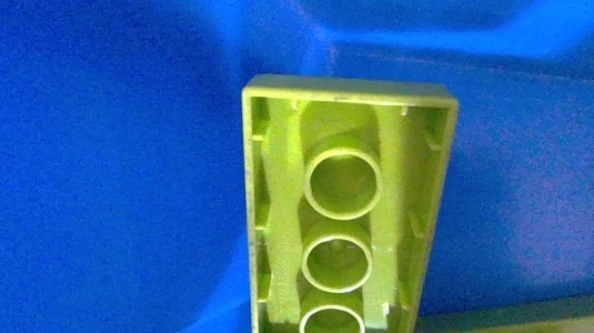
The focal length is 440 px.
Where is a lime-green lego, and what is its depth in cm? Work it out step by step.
Position in the image: (346, 155)
Opposite edges: (248, 229), (431, 239)
Size in the image = sqrt((431 - 248)**2 + (239 - 229)**2) = 183 px
Physical size ~ 3.3 cm
Depth = focal length * physical size / size in the image = 440 * 3.3 / 183 = 7.9 cm
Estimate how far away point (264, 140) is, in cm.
7.9
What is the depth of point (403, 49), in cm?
11.2
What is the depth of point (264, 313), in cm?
9.4
